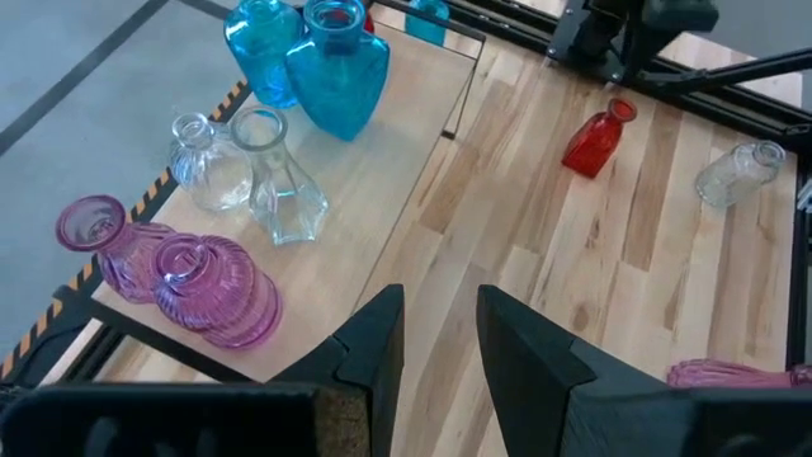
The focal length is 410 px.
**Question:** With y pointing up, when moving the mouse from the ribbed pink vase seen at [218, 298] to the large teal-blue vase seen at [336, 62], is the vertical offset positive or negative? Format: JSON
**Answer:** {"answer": "positive"}

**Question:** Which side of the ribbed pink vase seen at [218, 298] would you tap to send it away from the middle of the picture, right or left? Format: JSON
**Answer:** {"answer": "right"}

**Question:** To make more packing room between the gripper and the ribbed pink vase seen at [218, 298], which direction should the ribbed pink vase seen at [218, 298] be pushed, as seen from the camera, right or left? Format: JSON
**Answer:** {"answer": "left"}

